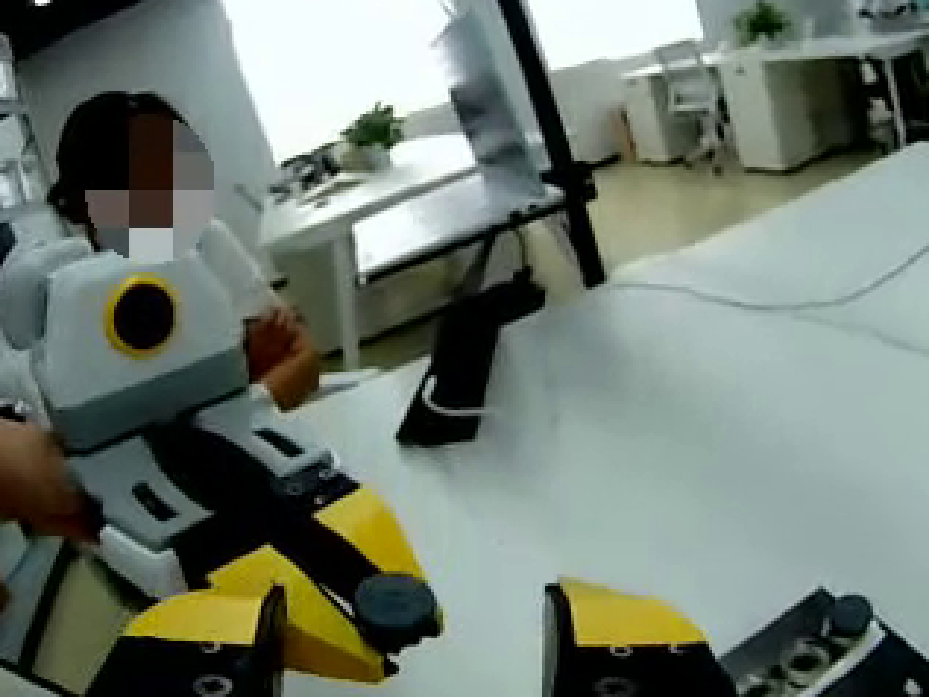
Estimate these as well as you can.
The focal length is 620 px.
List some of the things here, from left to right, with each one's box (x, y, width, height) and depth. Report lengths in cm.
1. white desk: [258, 135, 220, 234]; 289.4 cm
2. green potted plant: [343, 102, 61, 68]; 344.4 cm
3. white office chair: [654, 41, 73, 132]; 398.1 cm
4. green potted plant: [733, 0, 58, 47]; 347.5 cm

